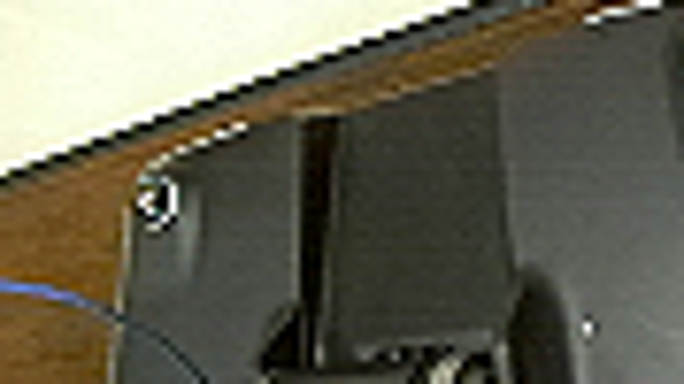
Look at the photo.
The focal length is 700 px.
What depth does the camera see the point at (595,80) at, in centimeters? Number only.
47.7
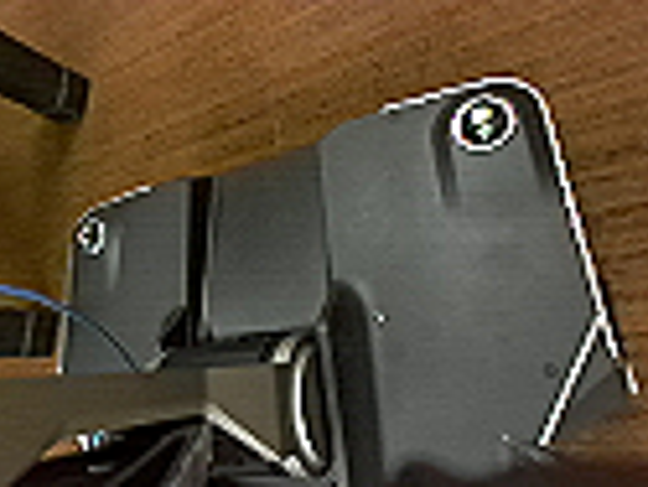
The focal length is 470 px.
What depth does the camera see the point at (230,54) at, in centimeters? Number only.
79.5
